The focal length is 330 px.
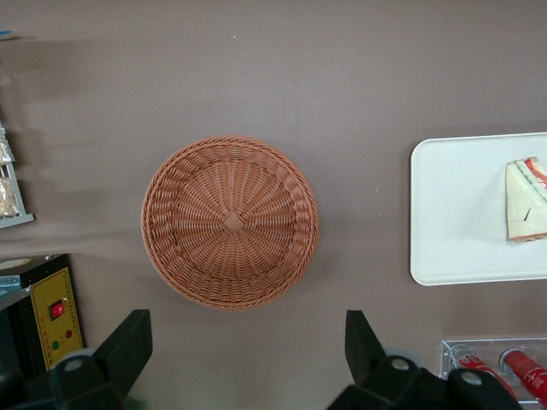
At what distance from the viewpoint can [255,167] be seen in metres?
0.57

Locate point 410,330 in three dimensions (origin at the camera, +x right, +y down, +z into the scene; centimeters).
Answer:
(25.8, 23.3, 63.2)

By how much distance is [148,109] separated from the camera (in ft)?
1.87

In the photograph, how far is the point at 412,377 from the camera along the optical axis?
0.10m

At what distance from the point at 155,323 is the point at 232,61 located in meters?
0.50

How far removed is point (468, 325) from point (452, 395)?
2.116 ft

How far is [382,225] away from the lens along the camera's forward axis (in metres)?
0.60

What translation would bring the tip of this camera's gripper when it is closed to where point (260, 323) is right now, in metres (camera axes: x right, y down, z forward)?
(-0.018, 0.165, 0.469)

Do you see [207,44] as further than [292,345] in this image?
No

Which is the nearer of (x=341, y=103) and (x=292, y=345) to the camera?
(x=341, y=103)

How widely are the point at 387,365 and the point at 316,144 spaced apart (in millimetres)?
502

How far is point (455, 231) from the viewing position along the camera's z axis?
59.9cm

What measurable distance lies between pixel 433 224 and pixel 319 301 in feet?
0.83

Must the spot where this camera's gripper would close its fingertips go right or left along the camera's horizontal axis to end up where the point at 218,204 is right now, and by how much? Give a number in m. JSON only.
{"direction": "left", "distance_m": 0.089}

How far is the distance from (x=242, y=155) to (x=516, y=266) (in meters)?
0.54

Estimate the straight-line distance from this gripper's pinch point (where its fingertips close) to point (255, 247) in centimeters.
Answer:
43.4

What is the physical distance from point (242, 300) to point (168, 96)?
14.68 inches

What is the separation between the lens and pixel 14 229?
0.61 meters

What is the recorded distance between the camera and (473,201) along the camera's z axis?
0.59 m

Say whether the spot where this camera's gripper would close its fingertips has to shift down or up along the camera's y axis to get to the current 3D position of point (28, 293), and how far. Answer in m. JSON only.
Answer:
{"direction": "down", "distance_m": 0.076}

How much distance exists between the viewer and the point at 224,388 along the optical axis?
0.66 meters

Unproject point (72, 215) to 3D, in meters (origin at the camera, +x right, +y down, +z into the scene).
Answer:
(-0.372, 0.011, 0.601)

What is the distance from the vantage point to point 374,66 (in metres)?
0.56

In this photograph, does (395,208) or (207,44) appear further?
(395,208)

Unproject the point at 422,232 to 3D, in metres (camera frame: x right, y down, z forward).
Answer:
(0.266, 0.042, 0.599)
